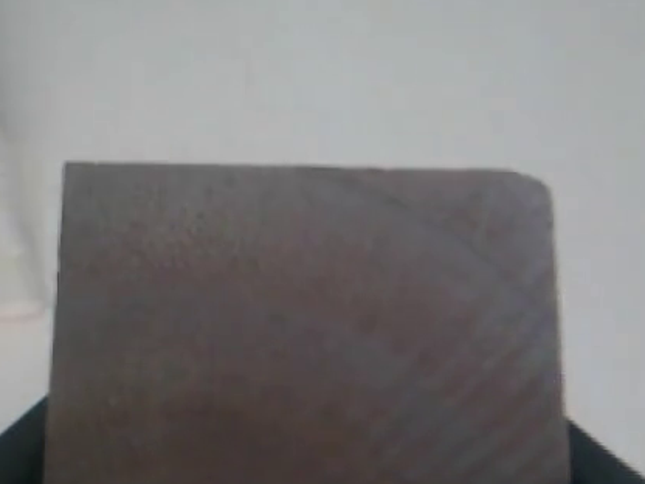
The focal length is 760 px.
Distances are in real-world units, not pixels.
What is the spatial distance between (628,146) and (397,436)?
14.65 inches

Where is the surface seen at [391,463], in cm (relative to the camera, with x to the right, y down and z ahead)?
(0.7, 2.4, 8.4)

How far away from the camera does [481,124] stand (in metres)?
0.40

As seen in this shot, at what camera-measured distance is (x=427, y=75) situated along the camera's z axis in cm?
39.4

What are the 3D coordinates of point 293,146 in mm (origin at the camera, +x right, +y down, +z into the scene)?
(-14, -46, 370)

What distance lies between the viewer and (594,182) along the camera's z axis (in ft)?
1.33

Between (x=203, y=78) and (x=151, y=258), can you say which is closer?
(x=151, y=258)

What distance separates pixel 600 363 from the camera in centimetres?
38.9

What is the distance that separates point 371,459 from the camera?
0.08 meters

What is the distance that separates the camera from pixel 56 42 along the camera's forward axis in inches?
13.90

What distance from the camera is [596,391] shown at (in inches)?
15.21

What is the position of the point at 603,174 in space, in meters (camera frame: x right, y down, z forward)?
(0.147, -0.035, 0.409)

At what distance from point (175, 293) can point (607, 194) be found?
0.36 m

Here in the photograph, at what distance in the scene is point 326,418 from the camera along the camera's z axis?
84 mm

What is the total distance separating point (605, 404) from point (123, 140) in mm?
267

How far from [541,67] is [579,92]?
2.4cm

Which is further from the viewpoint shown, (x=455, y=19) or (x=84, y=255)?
(x=455, y=19)

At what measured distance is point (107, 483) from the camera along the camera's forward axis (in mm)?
82

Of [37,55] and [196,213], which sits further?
[37,55]

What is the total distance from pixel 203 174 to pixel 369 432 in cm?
3.4

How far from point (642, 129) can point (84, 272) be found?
0.39 meters
